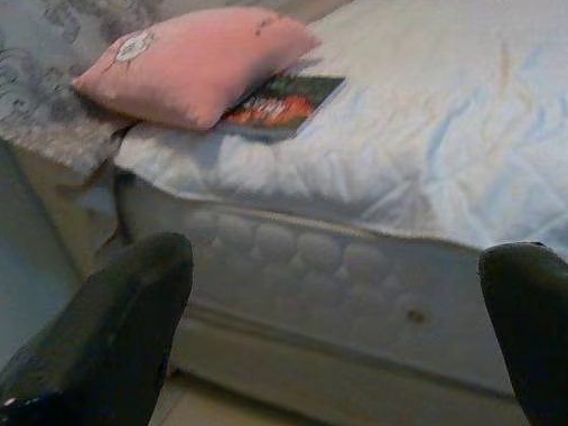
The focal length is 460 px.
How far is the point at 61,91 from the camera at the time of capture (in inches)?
29.16

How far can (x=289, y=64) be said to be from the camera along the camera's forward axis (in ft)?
2.891

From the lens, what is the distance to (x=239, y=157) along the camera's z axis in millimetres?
688

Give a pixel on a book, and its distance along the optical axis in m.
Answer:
(281,105), 0.743 m

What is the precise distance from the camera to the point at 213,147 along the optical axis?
71.4cm

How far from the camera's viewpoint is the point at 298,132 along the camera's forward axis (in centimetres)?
67.5

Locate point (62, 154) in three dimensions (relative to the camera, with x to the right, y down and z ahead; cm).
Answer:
(-32.8, -8.7, 68.3)

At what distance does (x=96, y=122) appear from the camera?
760 mm

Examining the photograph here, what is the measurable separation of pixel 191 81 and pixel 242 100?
10.8 centimetres

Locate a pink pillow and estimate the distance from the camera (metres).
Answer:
(191, 59), 0.723 metres

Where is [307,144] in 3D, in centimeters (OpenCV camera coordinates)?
(3.4, -9.9, 65.1)

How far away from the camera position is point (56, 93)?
2.413 feet

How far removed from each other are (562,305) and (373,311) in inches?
23.18

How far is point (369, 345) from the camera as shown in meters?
0.683

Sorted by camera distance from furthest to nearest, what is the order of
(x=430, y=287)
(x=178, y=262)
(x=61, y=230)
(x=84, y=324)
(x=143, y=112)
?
1. (x=61, y=230)
2. (x=143, y=112)
3. (x=430, y=287)
4. (x=178, y=262)
5. (x=84, y=324)

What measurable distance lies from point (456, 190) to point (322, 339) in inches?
13.23

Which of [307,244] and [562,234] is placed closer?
[562,234]

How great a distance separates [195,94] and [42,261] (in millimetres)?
484

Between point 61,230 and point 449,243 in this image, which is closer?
point 449,243
